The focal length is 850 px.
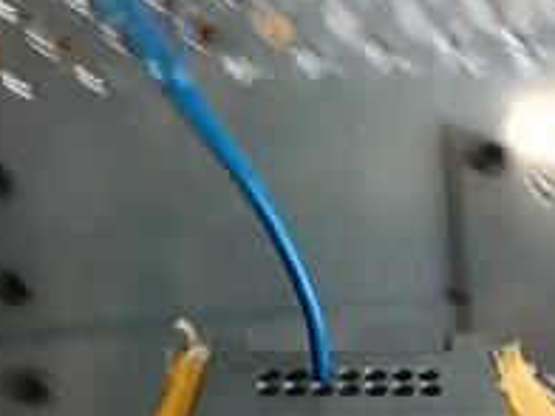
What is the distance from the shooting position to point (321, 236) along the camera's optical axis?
0.249m

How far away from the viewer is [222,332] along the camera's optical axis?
0.830 feet

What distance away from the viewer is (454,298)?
0.827 ft

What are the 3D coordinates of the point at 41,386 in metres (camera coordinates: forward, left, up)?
(0.254, 0.070, -0.053)

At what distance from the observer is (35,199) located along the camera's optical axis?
247 millimetres

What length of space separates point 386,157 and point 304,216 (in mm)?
29

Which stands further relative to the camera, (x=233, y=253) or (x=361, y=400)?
(x=233, y=253)

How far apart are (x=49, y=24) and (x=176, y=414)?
15.2cm

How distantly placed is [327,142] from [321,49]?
2.6cm

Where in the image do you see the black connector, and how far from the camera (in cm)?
(349, 408), 11.3 cm

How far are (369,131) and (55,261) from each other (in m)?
0.098

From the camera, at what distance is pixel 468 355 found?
0.124 m

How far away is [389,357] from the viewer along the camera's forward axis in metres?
0.124

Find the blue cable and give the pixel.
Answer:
(256, 202)

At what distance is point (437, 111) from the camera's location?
0.245 m

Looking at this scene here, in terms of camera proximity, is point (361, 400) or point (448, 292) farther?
point (448, 292)

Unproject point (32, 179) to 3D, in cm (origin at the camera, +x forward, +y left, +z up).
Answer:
(24.6, 6.9, 0.8)

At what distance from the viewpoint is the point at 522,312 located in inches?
9.78
